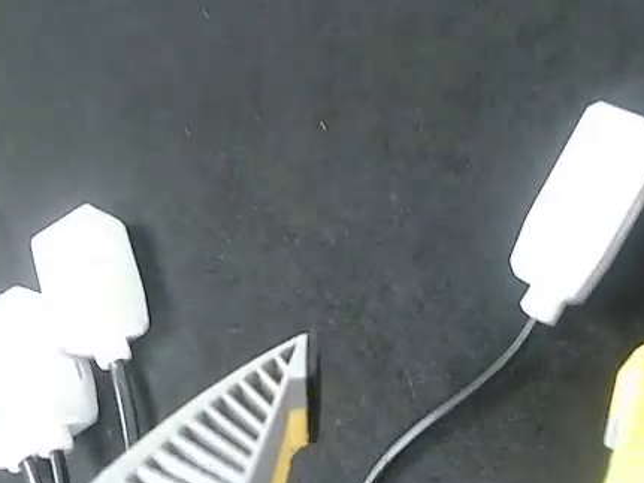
<question>How far away does the single socket block located at (589, 213) sit from the point where this was shot?</question>
<answer>It's 0.164 meters away.</answer>
<question>How far away does pixel (504, 476) sit from the point where this was shot?</question>
<answer>It's 0.185 meters away.</answer>
<question>How far away does pixel (517, 112) sit from the point where this was shot?</question>
<answer>It's 0.219 meters away.</answer>
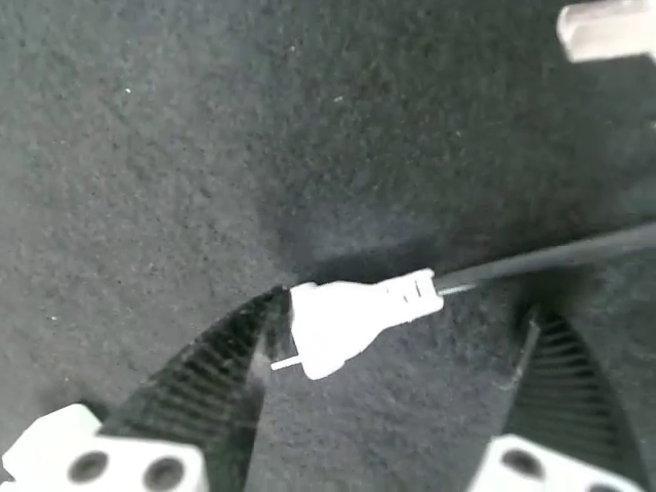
<question>How far away does the plug located at (359, 319) sit from the point where this was shot?</question>
<answer>It's 0.117 meters away.</answer>
<question>How far away does pixel (273, 435) sit from the point where this was shot?</question>
<answer>It's 0.161 meters away.</answer>
<question>How far away does pixel (332, 279) sit from the point where this was shot?</question>
<answer>It's 0.126 meters away.</answer>
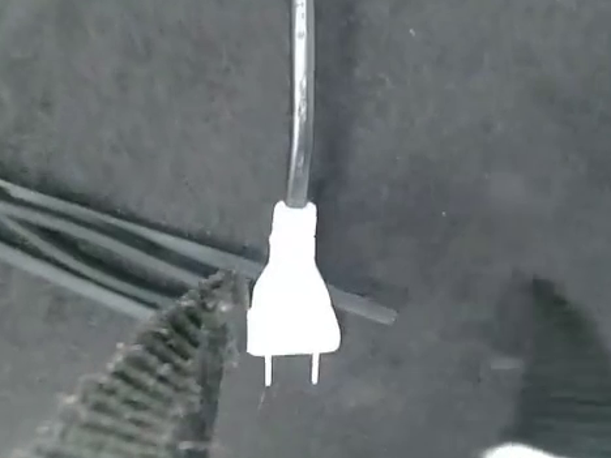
<question>How far away does pixel (504, 416) sit from the point where this was shot?</question>
<answer>It's 0.186 meters away.</answer>
<question>How far away does pixel (270, 398) sit from the point where this was shot?</question>
<answer>It's 0.174 meters away.</answer>
<question>How far away does pixel (269, 95) sit from the point where this was shot?</question>
<answer>It's 0.141 meters away.</answer>
